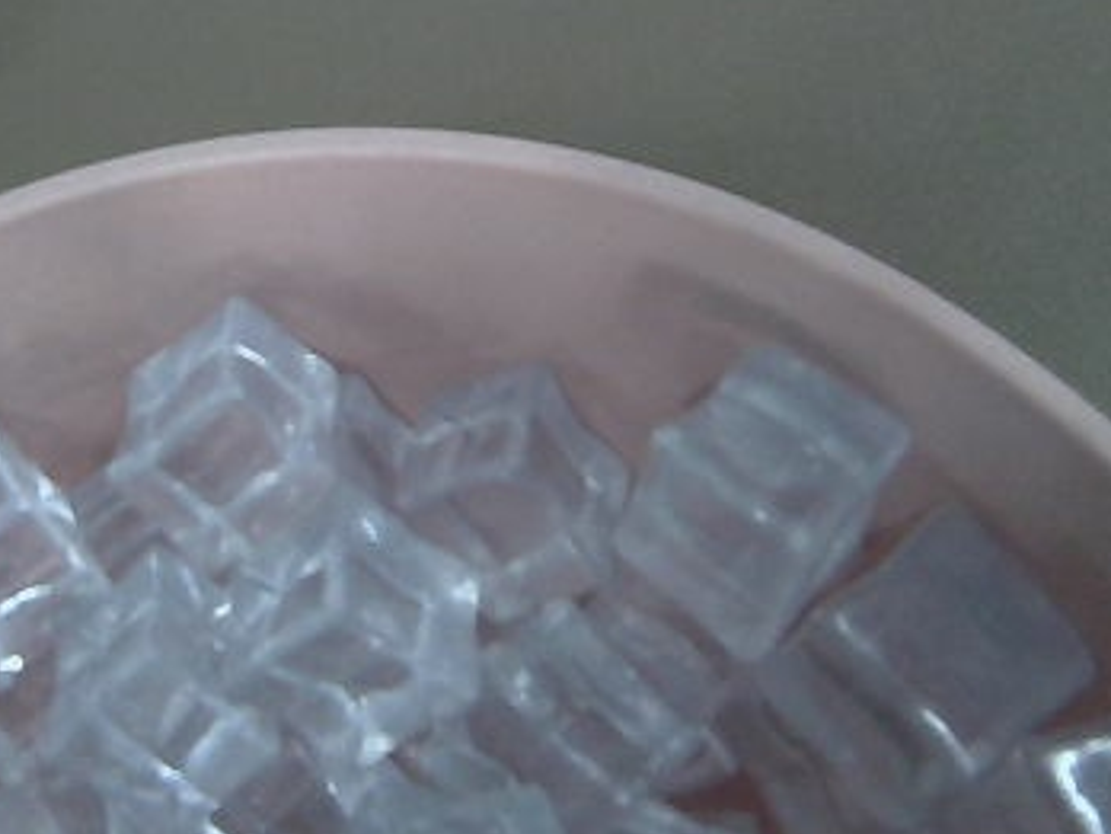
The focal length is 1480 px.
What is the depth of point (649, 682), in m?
0.17
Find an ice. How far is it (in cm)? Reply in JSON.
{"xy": [755, 500], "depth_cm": 15.9}
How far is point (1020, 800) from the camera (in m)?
0.14
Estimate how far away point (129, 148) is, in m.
0.29
